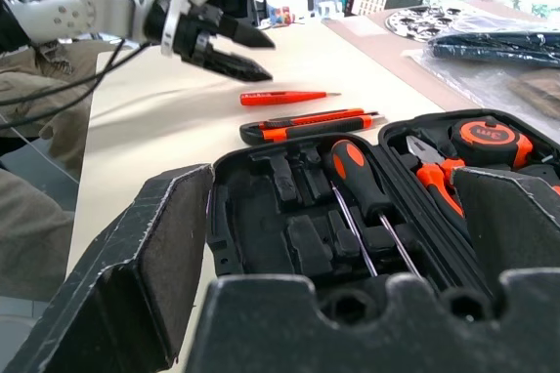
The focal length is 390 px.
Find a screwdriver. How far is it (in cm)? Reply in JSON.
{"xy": [350, 163], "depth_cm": 30.7}
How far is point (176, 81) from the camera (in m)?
0.531
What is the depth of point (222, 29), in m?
0.427
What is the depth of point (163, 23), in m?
0.392
